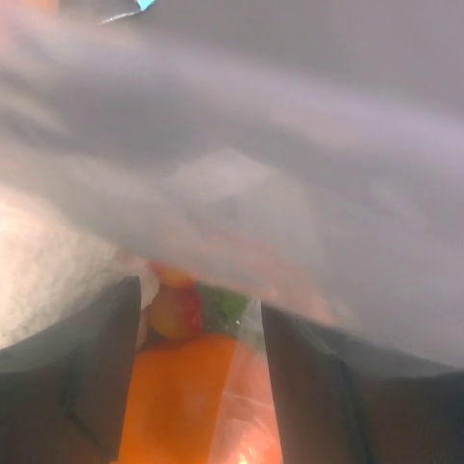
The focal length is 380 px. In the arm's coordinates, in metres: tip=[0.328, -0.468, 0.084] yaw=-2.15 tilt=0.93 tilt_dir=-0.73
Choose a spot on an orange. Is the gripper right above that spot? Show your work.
Orange: pixel (193, 413)
Spot straight below the gripper: (177, 271)
Gap right in the picture ≈ -0.001 m
Gap up in the picture ≈ -0.055 m
Picture right, in the arm's axes = (cos(yaw), sin(yaw)) = (cos(-2.15), sin(-2.15)) = (-0.547, -0.837)
Picture up, in the arm's axes = (-sin(yaw), cos(yaw)) = (0.837, -0.547)
Move = gap right × picture right + gap up × picture up = -0.001 × (-0.547, -0.837) + (-0.055) × (0.837, -0.547) = (-0.045, 0.031) m
New position = tip + move = (0.328, -0.468) + (-0.045, 0.031) = (0.283, -0.437) m
Distance to move = √((-0.045)² + 0.031²) = 0.055 m
Lined up (within 0.02 m)? 0.055 ≥ 0.02, so no
